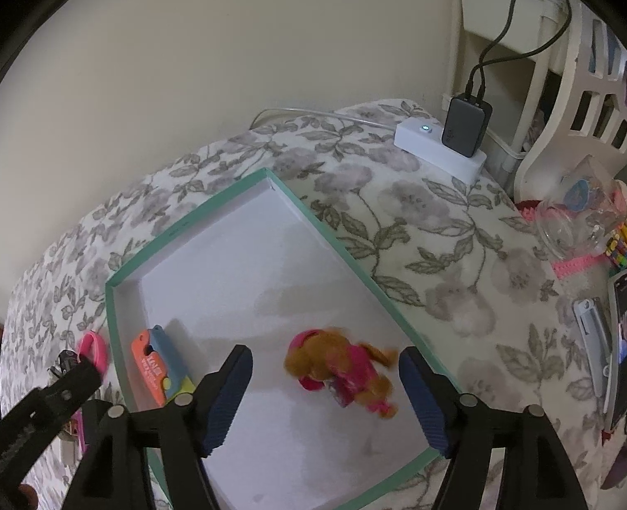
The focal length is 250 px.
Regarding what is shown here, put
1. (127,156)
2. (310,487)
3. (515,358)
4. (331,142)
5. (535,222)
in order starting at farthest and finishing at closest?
(127,156), (331,142), (535,222), (515,358), (310,487)

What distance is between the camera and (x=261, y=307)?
0.205m

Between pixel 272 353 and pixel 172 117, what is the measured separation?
40.3 centimetres

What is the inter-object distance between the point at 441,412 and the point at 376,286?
115 millimetres

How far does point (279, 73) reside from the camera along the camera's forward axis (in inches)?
13.06

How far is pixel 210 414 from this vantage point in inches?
2.47

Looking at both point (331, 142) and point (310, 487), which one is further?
point (331, 142)

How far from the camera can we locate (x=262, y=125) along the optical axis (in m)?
0.400

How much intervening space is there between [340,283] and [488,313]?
131mm

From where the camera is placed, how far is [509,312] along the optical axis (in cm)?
16.9

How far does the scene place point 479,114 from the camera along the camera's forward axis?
0.616ft

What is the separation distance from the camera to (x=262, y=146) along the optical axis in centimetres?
33.4

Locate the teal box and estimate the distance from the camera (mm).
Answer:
(125, 279), 232 mm

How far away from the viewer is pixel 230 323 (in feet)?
0.661

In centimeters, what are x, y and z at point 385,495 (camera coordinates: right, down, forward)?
(5.0, 16.9, 11.4)

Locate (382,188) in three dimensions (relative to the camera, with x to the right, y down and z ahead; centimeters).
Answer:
(7.3, -7.2, 25.9)

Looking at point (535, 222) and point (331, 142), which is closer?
point (535, 222)

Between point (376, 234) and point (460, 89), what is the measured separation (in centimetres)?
42.2
